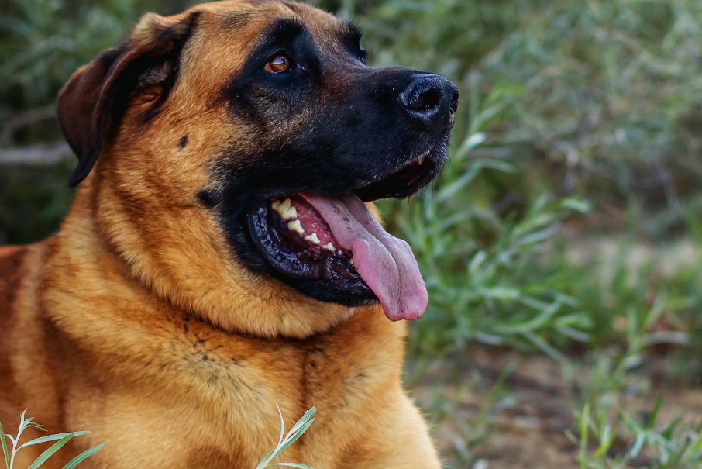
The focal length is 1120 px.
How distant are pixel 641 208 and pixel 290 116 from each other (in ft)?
16.5

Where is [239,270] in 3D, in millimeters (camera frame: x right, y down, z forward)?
(-276, 90, 2772)

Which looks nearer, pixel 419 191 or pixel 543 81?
pixel 419 191

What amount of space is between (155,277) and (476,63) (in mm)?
3244

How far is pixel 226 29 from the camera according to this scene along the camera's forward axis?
2.98 m

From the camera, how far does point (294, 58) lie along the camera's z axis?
115 inches

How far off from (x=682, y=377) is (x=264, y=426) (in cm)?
259

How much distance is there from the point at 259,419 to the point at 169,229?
21.2 inches

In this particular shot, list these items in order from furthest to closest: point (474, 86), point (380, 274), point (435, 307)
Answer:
point (474, 86) → point (435, 307) → point (380, 274)

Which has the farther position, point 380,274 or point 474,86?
point 474,86

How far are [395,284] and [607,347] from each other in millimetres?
2484

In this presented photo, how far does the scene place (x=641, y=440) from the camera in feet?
9.56

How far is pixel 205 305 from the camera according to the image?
2.73 meters

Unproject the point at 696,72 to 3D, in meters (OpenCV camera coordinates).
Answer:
(1.38, -0.65, 4.48)

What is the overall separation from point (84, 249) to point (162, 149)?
0.33 meters

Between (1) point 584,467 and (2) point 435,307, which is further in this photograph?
(2) point 435,307

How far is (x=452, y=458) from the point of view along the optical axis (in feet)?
12.7

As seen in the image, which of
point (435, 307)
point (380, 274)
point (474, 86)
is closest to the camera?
point (380, 274)

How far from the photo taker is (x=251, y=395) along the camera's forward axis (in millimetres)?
2613

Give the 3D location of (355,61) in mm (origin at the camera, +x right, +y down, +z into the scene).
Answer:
(12, -477, 3108)

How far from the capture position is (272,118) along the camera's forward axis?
2836mm

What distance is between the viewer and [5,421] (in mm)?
2914

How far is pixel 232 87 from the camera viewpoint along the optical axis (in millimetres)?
2886
